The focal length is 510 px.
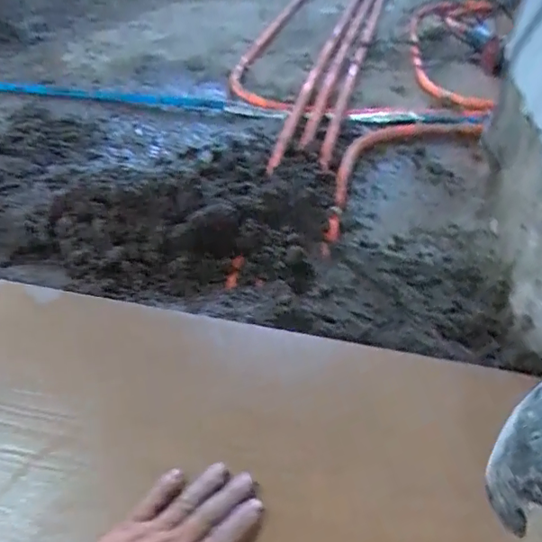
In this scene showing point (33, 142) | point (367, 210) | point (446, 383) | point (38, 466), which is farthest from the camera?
point (33, 142)

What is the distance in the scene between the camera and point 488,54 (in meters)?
1.176

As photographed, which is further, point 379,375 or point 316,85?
point 316,85

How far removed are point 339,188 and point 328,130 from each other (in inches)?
8.65

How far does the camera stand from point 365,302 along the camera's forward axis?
0.684m

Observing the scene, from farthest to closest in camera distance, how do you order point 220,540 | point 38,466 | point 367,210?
point 367,210 → point 38,466 → point 220,540

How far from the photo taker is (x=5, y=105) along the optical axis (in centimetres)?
107.1

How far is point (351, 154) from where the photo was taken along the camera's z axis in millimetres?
960

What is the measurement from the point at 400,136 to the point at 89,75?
699mm

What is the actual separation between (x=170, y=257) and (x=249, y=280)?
116 mm

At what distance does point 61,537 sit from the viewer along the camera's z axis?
407 mm

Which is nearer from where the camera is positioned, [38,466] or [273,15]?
[38,466]

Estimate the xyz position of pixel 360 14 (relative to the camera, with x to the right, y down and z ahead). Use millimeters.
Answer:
(274, -782, 1567)

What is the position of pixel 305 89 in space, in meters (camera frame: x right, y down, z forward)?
(0.082, -0.427, 1.210)

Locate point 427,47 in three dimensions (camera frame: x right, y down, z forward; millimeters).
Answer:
(396, -568, 1303)

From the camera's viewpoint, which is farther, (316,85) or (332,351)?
(316,85)

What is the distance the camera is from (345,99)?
1173 millimetres

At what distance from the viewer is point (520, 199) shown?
0.614 m

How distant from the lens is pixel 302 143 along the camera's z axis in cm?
98.8

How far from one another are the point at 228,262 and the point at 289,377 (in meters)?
0.248

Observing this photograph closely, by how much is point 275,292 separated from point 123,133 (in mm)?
633

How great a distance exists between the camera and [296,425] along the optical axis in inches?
19.01

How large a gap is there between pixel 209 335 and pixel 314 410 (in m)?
0.146
